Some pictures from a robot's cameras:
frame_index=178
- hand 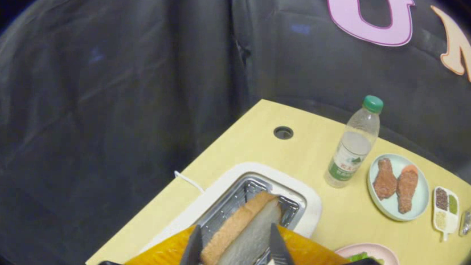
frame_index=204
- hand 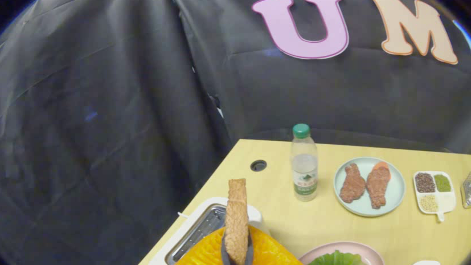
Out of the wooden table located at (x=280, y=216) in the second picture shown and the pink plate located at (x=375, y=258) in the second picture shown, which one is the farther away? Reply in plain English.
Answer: That would be the wooden table.
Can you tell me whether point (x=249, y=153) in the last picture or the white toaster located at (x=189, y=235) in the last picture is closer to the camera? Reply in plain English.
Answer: That would be the white toaster located at (x=189, y=235) in the last picture.
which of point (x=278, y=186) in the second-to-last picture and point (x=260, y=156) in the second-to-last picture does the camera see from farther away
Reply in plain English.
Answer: Farther: point (x=260, y=156) in the second-to-last picture
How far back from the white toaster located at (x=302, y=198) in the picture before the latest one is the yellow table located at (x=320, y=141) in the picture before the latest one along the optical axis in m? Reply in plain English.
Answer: by 0.306 m
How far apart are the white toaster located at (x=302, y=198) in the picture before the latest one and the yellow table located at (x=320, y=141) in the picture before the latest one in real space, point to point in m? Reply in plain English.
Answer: Somewhere around 0.351 m.
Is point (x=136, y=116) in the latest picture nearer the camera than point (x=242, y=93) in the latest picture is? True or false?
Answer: True.
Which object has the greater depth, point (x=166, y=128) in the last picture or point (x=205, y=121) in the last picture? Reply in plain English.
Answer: It's point (x=205, y=121) in the last picture.
